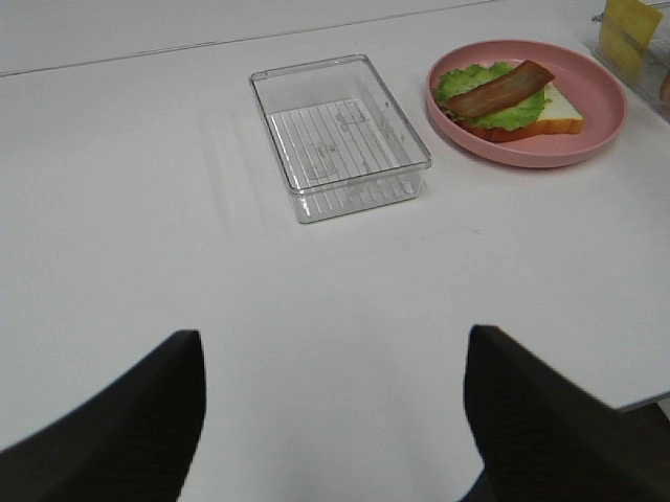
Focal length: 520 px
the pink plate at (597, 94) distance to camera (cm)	57.8
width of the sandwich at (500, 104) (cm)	13.7
